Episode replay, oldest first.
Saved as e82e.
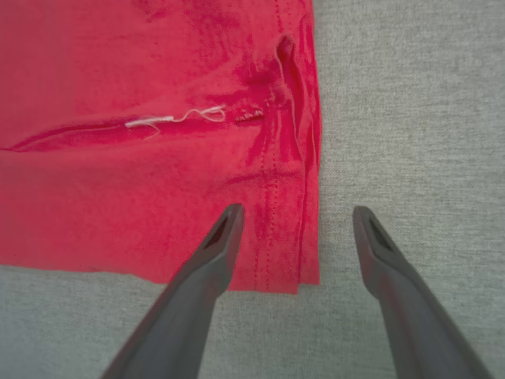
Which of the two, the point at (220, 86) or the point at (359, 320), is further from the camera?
The point at (220, 86), it's more distant.
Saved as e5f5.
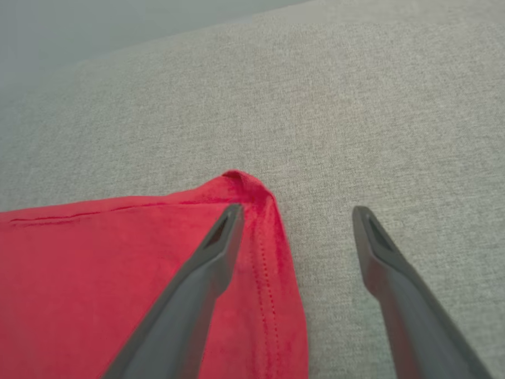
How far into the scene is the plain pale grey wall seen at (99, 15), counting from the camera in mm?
519 millimeters, roughly.
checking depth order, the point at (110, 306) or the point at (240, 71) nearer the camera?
Should be the point at (110, 306).
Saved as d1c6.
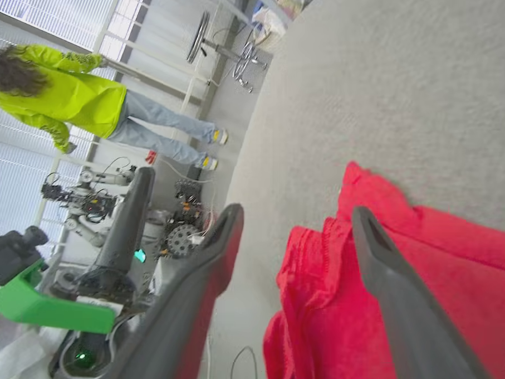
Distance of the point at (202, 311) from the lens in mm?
Roughly 74 millimeters from the viewpoint.
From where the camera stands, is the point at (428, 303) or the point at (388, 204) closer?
The point at (428, 303), it seems.
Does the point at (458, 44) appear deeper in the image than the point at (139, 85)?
no
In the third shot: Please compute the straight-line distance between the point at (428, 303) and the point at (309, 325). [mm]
Estimated: 160 millimeters.
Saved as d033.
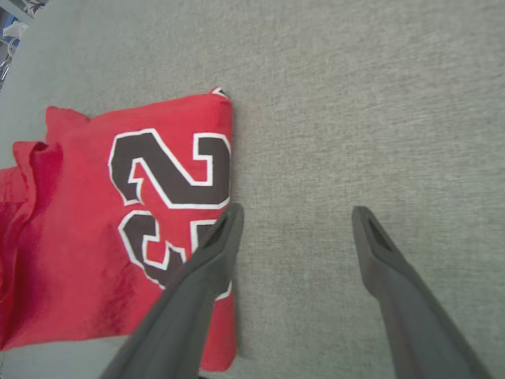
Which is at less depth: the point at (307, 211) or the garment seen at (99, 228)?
The point at (307, 211) sits closer.
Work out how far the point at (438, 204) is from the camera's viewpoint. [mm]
The depth is 103 millimeters.
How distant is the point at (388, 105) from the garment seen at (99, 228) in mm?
My estimate is 177 millimeters.
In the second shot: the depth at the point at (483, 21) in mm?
Looks like 189 millimeters.
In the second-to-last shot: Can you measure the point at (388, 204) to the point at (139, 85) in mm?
The distance is about 3378 millimeters.
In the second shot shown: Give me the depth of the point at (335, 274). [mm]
The depth is 126 millimeters.
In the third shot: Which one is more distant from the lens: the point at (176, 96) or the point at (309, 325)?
I think the point at (176, 96).
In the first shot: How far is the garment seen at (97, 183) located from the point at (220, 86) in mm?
roughly 83 millimeters
